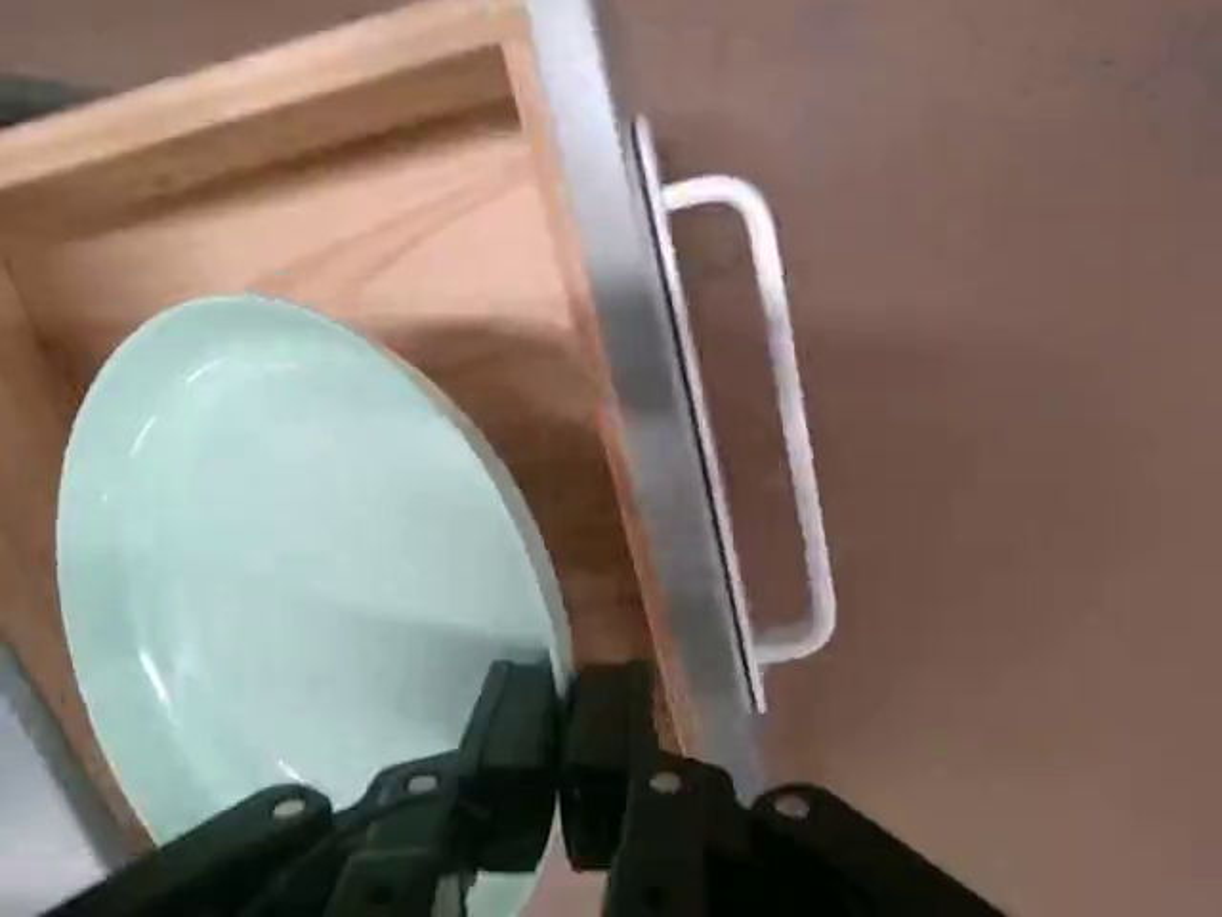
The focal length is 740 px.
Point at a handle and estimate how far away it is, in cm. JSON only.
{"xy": [783, 644], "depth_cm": 26.7}
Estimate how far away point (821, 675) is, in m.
0.565
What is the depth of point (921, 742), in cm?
57.6
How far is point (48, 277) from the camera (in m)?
0.326
